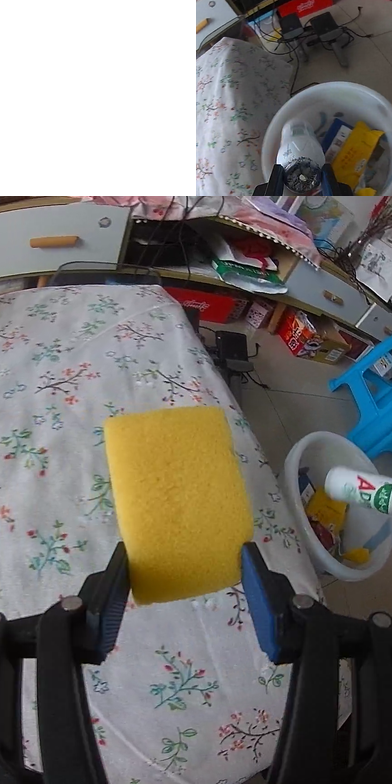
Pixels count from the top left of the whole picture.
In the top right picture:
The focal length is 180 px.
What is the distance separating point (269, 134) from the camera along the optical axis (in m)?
0.25

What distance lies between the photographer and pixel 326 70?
2.218 feet

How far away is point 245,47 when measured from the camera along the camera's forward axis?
457mm

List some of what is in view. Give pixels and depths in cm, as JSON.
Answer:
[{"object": "white basin", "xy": [349, 93], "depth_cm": 25.1}, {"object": "small white bottle", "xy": [300, 149], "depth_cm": 11.7}, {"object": "yellow packet", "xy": [356, 151], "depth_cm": 26.7}]

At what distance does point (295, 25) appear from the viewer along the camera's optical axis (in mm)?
711

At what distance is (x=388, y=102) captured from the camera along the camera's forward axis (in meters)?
0.21

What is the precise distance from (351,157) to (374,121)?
68 millimetres

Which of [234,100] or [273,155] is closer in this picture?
[273,155]

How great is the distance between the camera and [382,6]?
75.7 cm

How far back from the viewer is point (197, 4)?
64.5cm

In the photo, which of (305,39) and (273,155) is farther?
(305,39)

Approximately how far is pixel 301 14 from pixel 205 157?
85.4 centimetres

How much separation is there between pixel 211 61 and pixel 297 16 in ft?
1.47

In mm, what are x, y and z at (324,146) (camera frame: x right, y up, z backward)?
(53, -84, -303)

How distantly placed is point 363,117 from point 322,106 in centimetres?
7.3

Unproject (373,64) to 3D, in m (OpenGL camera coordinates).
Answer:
(0.287, 0.131, -0.613)

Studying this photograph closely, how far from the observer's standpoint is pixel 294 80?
71.1cm

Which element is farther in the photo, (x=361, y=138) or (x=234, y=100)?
(x=234, y=100)
